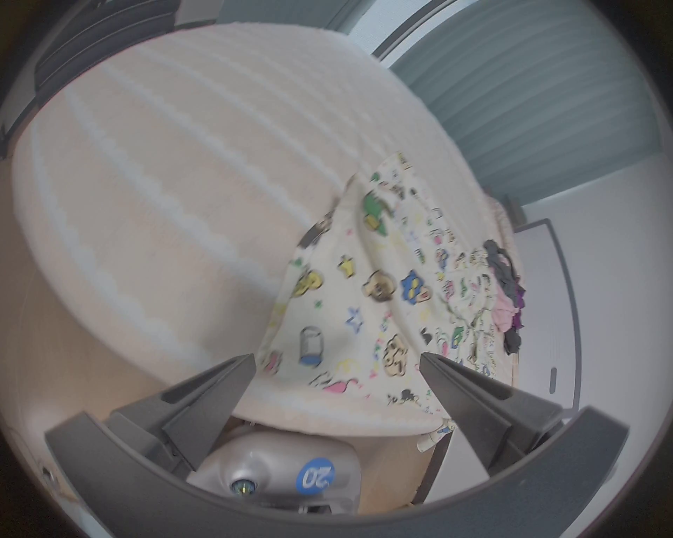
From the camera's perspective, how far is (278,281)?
149 mm

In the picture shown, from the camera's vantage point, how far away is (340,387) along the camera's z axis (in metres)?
0.151

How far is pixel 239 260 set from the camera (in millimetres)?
135

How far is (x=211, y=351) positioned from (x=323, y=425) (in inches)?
4.90

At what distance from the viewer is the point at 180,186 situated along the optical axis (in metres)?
0.116

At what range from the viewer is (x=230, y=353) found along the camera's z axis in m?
0.117

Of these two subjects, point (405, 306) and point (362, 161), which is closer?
point (405, 306)

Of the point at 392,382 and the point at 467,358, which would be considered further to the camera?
the point at 467,358

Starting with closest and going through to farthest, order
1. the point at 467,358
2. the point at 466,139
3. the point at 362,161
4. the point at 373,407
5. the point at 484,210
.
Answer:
the point at 373,407, the point at 362,161, the point at 467,358, the point at 484,210, the point at 466,139

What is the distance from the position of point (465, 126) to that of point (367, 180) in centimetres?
151.0

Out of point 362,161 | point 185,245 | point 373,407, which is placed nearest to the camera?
point 185,245

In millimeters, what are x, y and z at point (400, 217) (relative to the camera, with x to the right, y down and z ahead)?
(98, -77, 261)

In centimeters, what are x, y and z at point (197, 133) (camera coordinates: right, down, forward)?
(-13.9, -13.7, 12.9)

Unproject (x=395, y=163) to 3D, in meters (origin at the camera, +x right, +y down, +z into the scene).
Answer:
(0.113, -0.201, 0.308)

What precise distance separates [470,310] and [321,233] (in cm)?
39.4

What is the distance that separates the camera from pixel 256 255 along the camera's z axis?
143 mm

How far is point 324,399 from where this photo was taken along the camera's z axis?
14.5 centimetres

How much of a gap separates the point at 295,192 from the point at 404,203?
7.46 inches

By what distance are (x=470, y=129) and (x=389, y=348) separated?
169.0cm

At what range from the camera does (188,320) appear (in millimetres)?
106

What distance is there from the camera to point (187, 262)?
112 millimetres

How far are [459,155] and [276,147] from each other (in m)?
1.190

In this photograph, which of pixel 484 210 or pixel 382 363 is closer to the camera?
pixel 382 363
